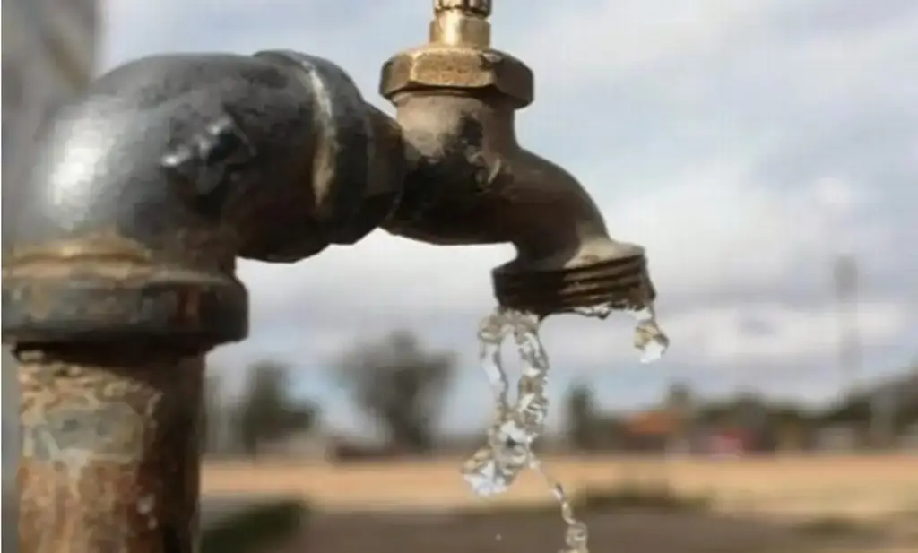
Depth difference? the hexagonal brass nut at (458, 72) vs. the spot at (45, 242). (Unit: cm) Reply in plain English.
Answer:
It's 4.6 cm farther away.
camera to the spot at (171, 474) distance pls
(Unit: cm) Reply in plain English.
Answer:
Close to 30.3 cm.
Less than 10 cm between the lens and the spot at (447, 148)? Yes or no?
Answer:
no
